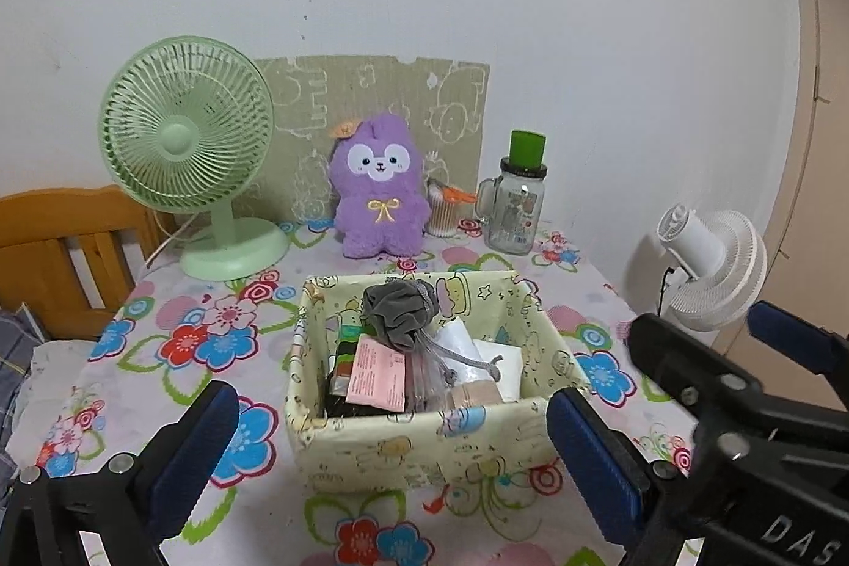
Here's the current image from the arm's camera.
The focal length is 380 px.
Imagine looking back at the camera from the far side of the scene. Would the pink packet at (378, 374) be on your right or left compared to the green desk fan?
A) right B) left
B) left
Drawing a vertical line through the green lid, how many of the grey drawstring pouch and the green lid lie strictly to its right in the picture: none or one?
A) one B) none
B) none
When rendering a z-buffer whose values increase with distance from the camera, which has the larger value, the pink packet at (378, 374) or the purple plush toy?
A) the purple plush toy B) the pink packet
A) the purple plush toy
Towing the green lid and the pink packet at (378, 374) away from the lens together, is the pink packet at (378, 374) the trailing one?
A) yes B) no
A) yes
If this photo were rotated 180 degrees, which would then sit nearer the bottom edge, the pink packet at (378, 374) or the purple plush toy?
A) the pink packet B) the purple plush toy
B) the purple plush toy
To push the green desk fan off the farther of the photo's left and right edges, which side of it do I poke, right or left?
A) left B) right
A) left
